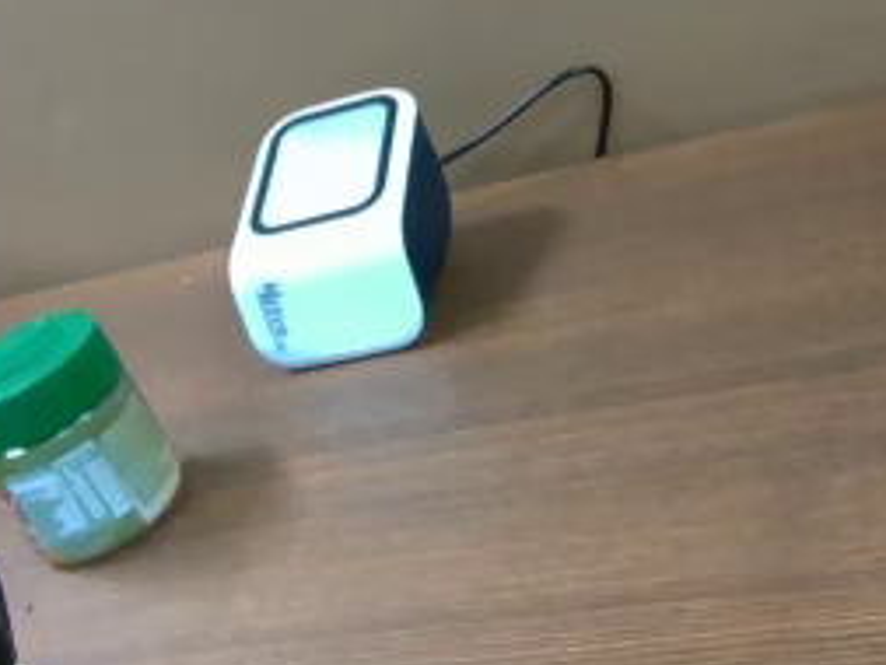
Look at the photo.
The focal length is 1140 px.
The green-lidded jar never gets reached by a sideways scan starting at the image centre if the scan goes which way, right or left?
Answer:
Right.
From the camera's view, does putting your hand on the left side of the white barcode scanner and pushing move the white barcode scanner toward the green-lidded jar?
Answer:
No.
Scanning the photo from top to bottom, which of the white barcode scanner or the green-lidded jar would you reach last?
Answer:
The green-lidded jar.
